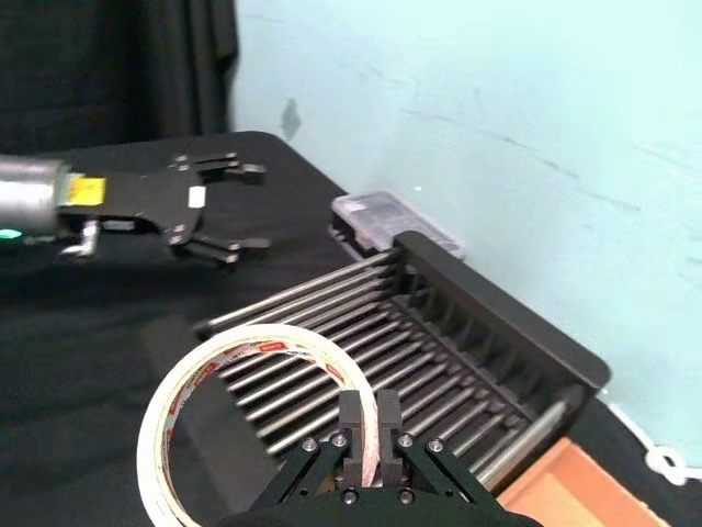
[request] depth of the spot at pixel column 78, row 158
Answer in metres. Just the number.
[reply] 0.665
[request] camera to the spot at pixel column 15, row 290 distance pls
Answer in metres. Just the number.
[reply] 0.427
[request] Say the depth of the spot at pixel column 629, row 133. Answer in metres. Just the number.
[reply] 0.325
[request] Along the optical axis, what's the offset from the spot at pixel column 105, row 450 to the spot at pixel column 22, row 325 in metres? Just the number.
[reply] 0.083
[request] Say the depth of the spot at pixel column 163, row 356. Answer in metres. Just the number.
[reply] 0.278
[request] I need to know: is the spot at pixel column 19, row 448 over 0.14 metres from the camera? Write 1 for yes and 0 for no.
[reply] 1
[request] what is distance between the spot at pixel column 163, row 356 and the spot at pixel column 78, row 158
Answer in metres. Just the number.
[reply] 0.543
